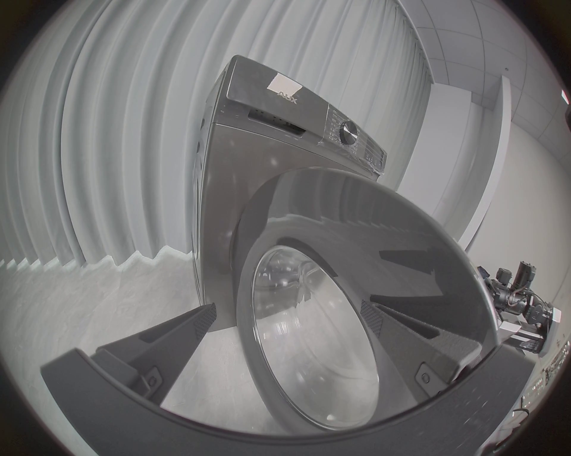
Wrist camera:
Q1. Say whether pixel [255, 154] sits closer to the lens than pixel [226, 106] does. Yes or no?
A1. No.

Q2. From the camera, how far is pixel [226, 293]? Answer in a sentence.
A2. Pixel [226, 293] sits about 0.432 m away.

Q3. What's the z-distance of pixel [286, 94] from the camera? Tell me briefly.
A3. Estimated at 0.224 m.

